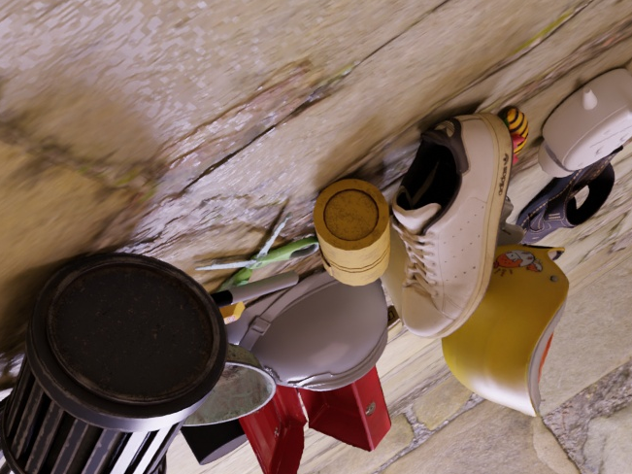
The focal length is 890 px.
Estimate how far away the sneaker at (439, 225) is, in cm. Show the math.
Edge pixels: (467, 114), (428, 338)
Real size across the line of sight ≈ 22.0 cm
Apparent size = √((467 − 428)² + (338 − 114)²) = 227 px
Distance from the camera = focal length × real size ÷ apparent size = 890 × 22.0 ÷ 227 = 86.3 cm
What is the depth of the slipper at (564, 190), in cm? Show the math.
Edge pixels: (522, 242), (621, 147)
Real size across the line of sight ≈ 20.5 cm
Apparent size = √((621 − 522)² + (242 − 147)²) = 137 px
Distance from the camera = focal length × real size ÷ apparent size = 890 × 20.5 ÷ 137 = 133.2 cm
